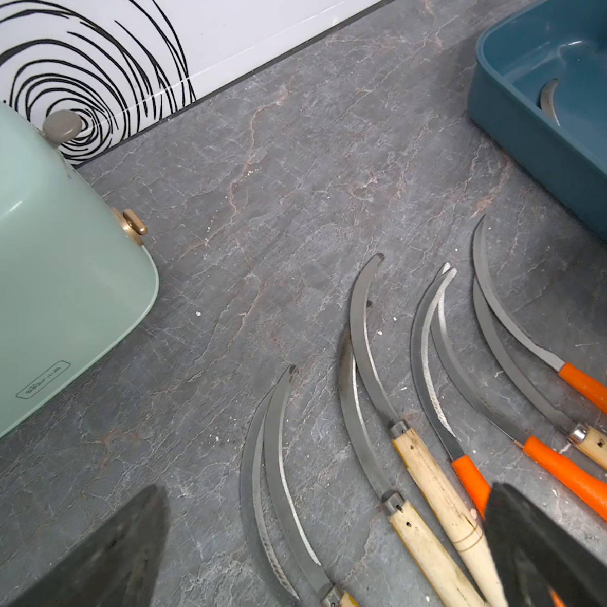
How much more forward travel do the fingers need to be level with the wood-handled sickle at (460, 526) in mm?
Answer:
93
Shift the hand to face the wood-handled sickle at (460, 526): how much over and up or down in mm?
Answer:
right 99, then down 163
